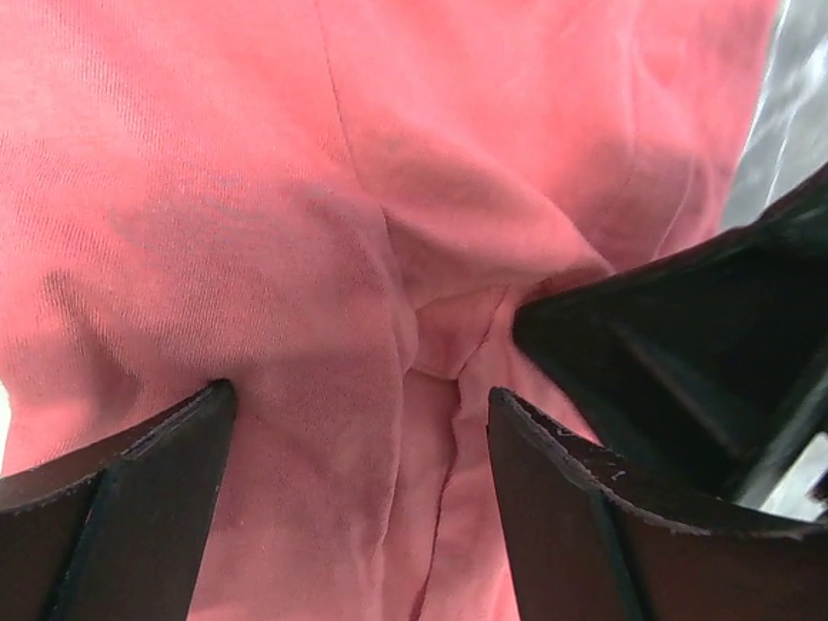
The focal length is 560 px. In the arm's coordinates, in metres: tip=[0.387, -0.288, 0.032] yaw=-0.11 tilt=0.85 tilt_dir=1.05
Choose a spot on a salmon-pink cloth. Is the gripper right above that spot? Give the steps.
Salmon-pink cloth: pixel (303, 193)
Spot straight below the gripper: (354, 397)
Error right in the image ~ -0.015 m
Error up in the image ~ 0.052 m
Image right, in the arm's axes = (cos(yaw), sin(yaw)) = (cos(-0.11), sin(-0.11)) = (0.994, -0.110)
Image up, in the arm's axes = (-sin(yaw), cos(yaw)) = (0.110, 0.994)
Move = error right * image right + error up * image up = -0.015 * (0.994, -0.110) + 0.052 * (0.110, 0.994) = (-0.009, 0.053) m
Goal = tip + move = (0.387, -0.288) + (-0.009, 0.053) = (0.378, -0.235) m
Length of the move = sqrt((-0.009)**2 + 0.053**2) = 0.054 m
Lined up (within 0.02 m)? 0.054 >= 0.02, so no
